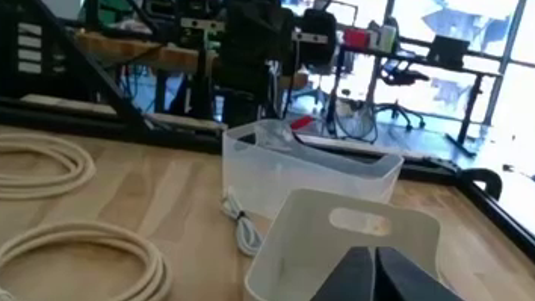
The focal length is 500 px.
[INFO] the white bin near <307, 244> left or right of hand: Left.
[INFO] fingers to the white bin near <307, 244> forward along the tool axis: 30.3 cm.
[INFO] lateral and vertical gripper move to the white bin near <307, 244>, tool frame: Left: 3.7 cm, down: 14.4 cm.
